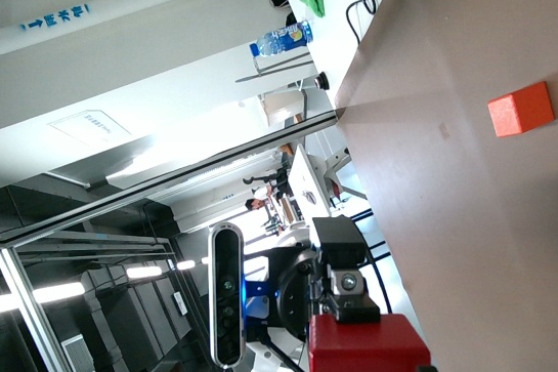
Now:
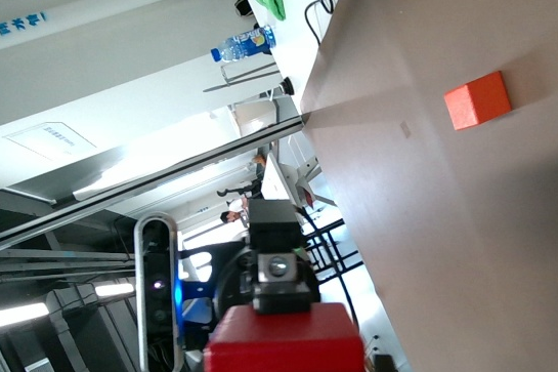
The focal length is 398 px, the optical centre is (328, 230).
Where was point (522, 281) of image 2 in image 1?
[555, 283]
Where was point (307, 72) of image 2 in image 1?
[344, 69]
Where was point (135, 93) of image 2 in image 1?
[170, 83]
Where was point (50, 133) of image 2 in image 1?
[90, 121]
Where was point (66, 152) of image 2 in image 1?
[103, 139]
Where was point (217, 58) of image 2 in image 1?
[255, 53]
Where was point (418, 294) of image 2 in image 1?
[446, 290]
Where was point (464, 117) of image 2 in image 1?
[507, 125]
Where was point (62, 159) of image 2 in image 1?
[99, 145]
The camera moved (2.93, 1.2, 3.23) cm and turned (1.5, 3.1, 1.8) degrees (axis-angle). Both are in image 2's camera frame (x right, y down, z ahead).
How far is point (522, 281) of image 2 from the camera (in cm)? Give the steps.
Match in image 1: (555, 283)
Lens distortion: small
Corrected for the turn = (555, 283) rotated by (-1.5, -3.1, -1.8) degrees = (530, 285)
Shift in x = 530 - 522 = 8 px, too small to triangulate
Depth by eye ~ 58.2 cm
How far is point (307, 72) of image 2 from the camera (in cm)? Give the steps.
Match in image 1: (344, 69)
Lens distortion: small
Corrected for the turn = (344, 69) rotated by (-1.5, -3.1, -1.8) degrees = (318, 81)
Shift in x = 318 - 307 = 11 px
Pixels from centre = 318 - 328 = -10 px
Depth = (focal length * move right - pixels from centre * move ahead) / shift = (398 * 2.93 - (-10) * 3.23) / 11 = (1166.14 - (-32.3)) / 11 = 1198.44 / 11 = 108.9 cm
